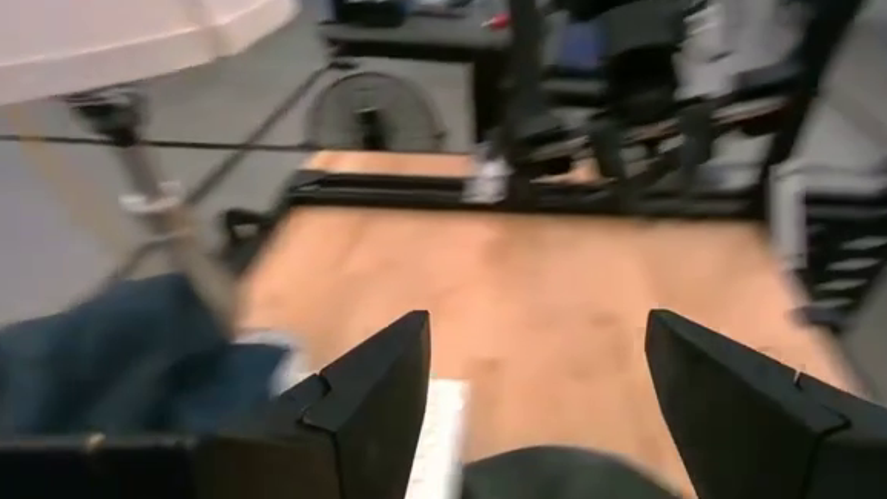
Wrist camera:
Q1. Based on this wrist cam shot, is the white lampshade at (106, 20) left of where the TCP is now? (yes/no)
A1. yes

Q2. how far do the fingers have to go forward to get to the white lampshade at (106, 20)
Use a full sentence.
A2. In the gripper's forward direction, the gap from the tips to the white lampshade at (106, 20) measures 13.0cm.

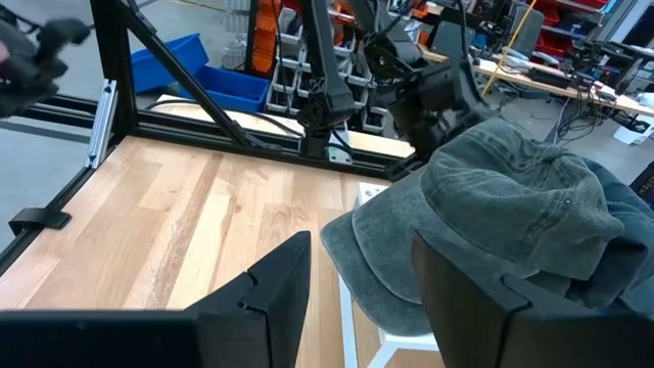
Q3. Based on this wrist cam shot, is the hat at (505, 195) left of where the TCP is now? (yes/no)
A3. no

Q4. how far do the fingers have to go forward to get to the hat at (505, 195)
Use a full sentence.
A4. In the gripper's forward direction, the gap from the tips to the hat at (505, 195) measures 13.7cm.

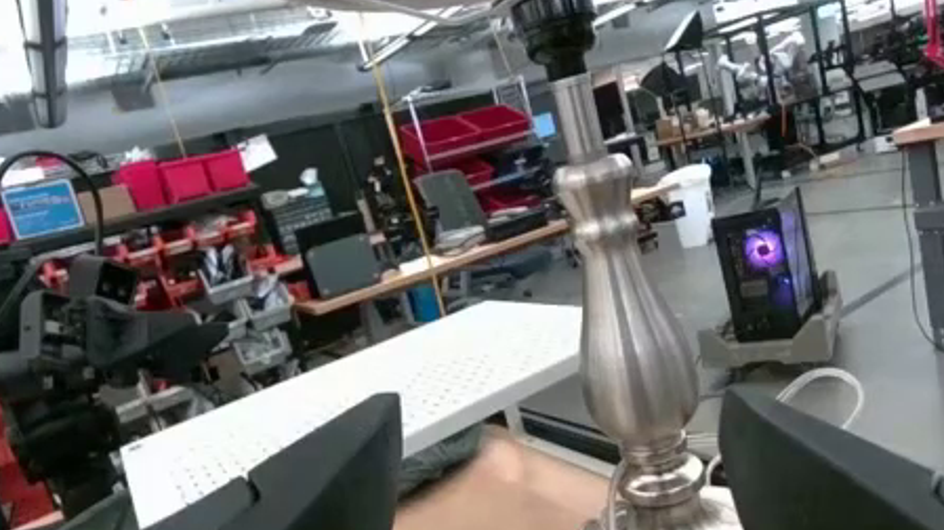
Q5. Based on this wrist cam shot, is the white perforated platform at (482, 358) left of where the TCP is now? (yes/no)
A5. yes

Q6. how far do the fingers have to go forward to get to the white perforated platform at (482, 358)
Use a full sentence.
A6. In the gripper's forward direction, the gap from the tips to the white perforated platform at (482, 358) measures 31.9cm.

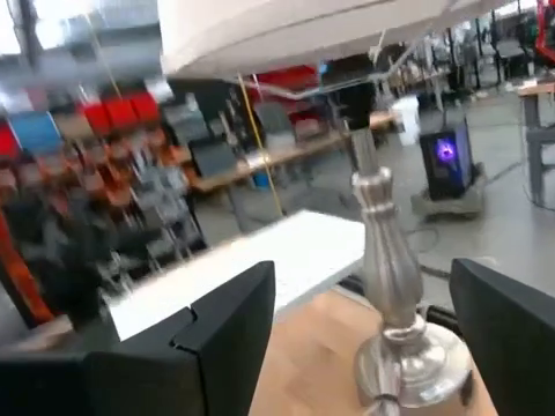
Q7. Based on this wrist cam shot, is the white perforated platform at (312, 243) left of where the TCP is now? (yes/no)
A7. yes

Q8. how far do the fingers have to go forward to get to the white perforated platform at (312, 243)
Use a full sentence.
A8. In the gripper's forward direction, the gap from the tips to the white perforated platform at (312, 243) measures 35.5cm.

